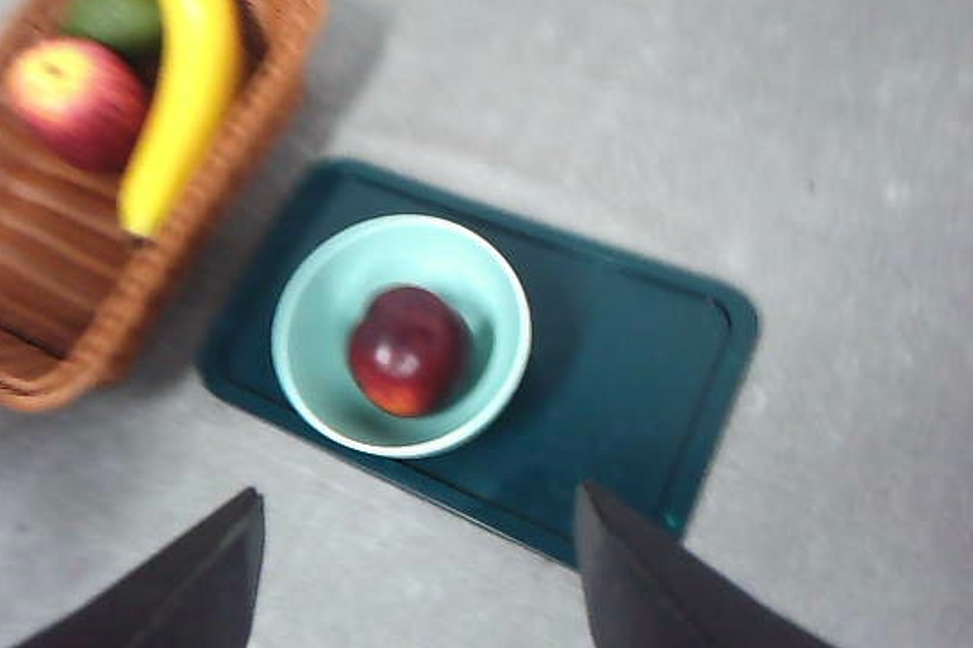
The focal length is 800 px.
Is the bowl located at (x=309, y=361) positioned to the left or right of the gripper in this frame? Reply in plain English.

With respect to the fingers, the bowl located at (x=309, y=361) is located on the left.

Does the TCP fall short of the plum located at (x=407, y=348) after 4.1 inches along its heading? (yes/no)

yes

Estimate how much forward motion is left before the fingertips draw level with the bowl located at (x=309, y=361). No need to be exact. Reply in plain English.

The along-axis distance from the fingertips to the bowl located at (x=309, y=361) works out to 10 inches.

